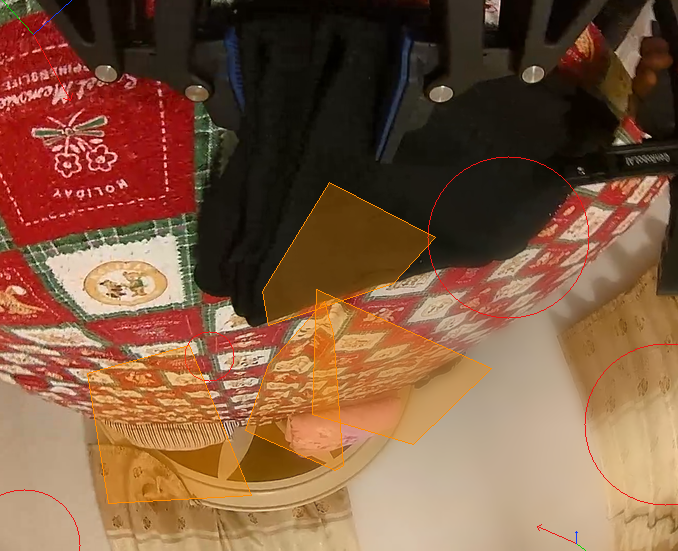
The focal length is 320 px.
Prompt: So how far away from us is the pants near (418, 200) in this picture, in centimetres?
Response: Close to 15 centimetres.

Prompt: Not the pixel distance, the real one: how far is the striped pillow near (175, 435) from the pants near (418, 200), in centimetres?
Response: approx 155 centimetres

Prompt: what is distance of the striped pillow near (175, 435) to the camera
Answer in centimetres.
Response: It's 122 centimetres away.

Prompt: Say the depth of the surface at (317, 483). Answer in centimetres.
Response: Around 157 centimetres.

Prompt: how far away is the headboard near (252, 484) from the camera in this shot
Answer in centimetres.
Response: The camera is 146 centimetres from the headboard near (252, 484).

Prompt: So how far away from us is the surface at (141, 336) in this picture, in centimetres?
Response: Around 24 centimetres.

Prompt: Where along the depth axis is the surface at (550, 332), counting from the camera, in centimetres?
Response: The surface at (550, 332) sits about 151 centimetres away.

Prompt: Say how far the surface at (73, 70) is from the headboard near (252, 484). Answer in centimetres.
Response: About 192 centimetres apart.

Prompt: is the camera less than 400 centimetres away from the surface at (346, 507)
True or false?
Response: True.

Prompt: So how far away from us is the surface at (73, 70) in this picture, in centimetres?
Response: I'd estimate 6 centimetres.

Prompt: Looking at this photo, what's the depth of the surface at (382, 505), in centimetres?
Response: Around 163 centimetres.

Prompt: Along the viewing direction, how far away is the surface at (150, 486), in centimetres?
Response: I'd say 124 centimetres.

